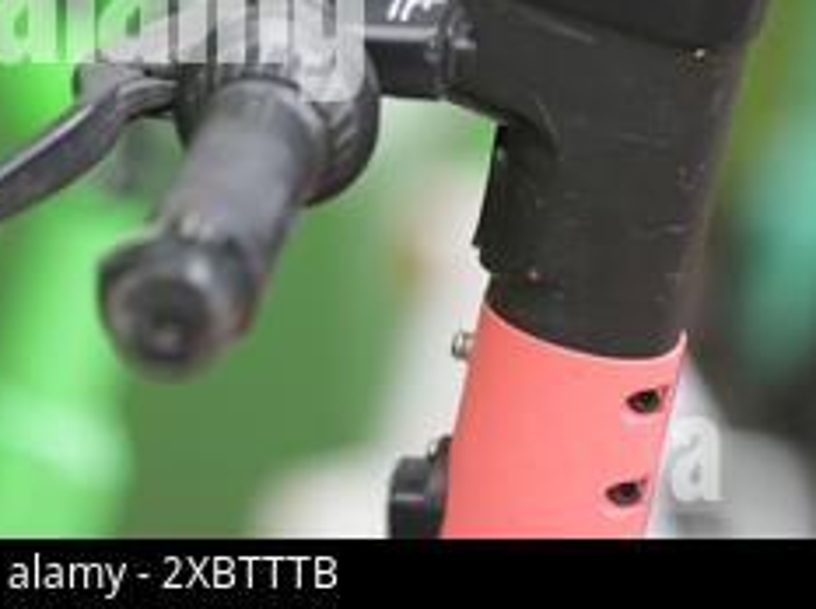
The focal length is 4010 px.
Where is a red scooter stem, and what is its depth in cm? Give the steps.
Pixel: (555, 439)
Edge pixels: (450, 481), (674, 393)
Span in the image = sqrt((674 - 450)**2 + (481 - 393)**2) = 241 px
True span ~ 8.0 cm
Distance from the camera = focal length * true span / span in the image = 4010 * 8.0 / 241 = 133.1 cm
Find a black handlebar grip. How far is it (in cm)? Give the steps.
Pixel: (215, 229)
Edge pixels: (138, 365), (292, 89)
Span in the image = sqrt((292 - 138)**2 + (365 - 89)**2) = 316 px
True span ~ 8.7 cm
Distance from the camera = focal length * true span / span in the image = 4010 * 8.7 / 316 = 110.4 cm
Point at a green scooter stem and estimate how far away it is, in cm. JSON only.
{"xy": [50, 299], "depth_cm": 201.4}
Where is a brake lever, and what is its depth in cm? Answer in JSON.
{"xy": [40, 159], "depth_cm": 117.3}
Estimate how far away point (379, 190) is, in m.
2.491
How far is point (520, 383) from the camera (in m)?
1.318
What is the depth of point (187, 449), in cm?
256.0
